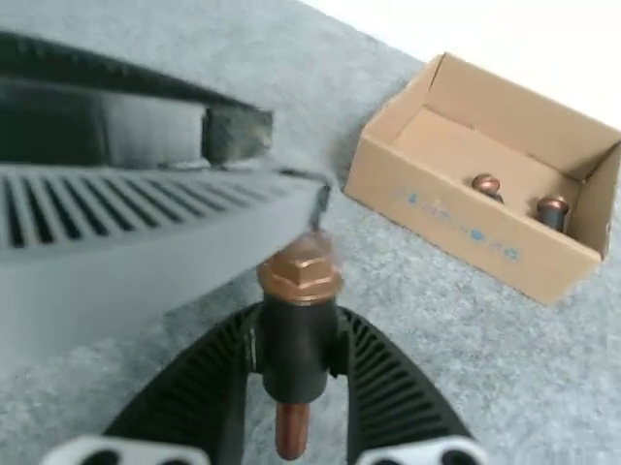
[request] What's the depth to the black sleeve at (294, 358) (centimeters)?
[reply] 11.4 centimeters
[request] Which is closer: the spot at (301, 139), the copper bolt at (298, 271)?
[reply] the copper bolt at (298, 271)
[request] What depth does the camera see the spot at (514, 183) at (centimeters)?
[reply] 34.1 centimeters
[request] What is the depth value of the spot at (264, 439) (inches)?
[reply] 7.6 inches
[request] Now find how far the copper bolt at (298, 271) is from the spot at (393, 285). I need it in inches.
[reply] 6.5 inches
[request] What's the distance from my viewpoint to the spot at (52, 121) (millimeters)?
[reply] 90 millimeters
